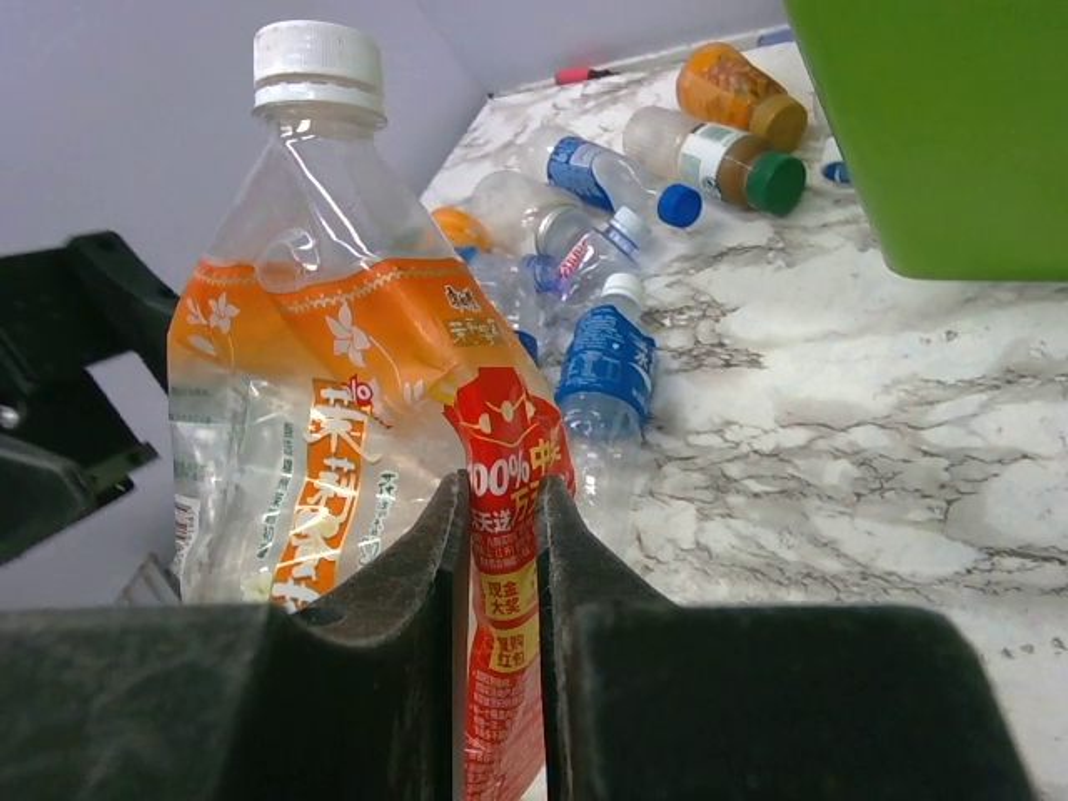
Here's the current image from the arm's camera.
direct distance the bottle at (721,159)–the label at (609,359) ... 17.8 cm.
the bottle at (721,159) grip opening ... 4.7 cm.
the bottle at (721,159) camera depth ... 46.8 cm.
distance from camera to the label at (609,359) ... 41.8 cm.
